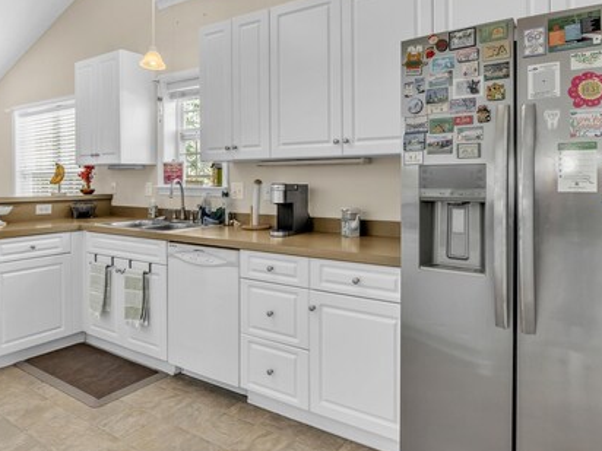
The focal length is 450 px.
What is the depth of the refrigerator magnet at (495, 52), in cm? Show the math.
Opposite edges: (480, 53), (510, 49)
True size ~ 10.8 cm
Size in pixels = sqrt((510 - 480)**2 + (53 - 49)**2) = 30 px
Distance = focal length * true size / size in pixels = 450 * 10.8 / 30 = 162.0 cm
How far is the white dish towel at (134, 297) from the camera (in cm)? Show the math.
Opposite edges: (136, 270), (136, 326)
True size ~ 37.4 cm
Size in pixels = 326 - 270 = 56 px
Distance = focal length * true size / size in pixels = 450 * 37.4 / 56 = 300.5 cm
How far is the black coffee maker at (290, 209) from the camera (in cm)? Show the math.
Opposite edges: (290, 183), (290, 235)
True size ~ 32.7 cm
Size in pixels = 235 - 183 = 52 px
Distance = focal length * true size / size in pixels = 450 * 32.7 / 52 = 283.0 cm
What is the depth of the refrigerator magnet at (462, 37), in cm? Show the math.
Opposite edges: (448, 39), (476, 39)
True size ~ 10.1 cm
Size in pixels = 476 - 448 = 28 px
Distance = focal length * true size / size in pixels = 450 * 10.1 / 28 = 162.3 cm
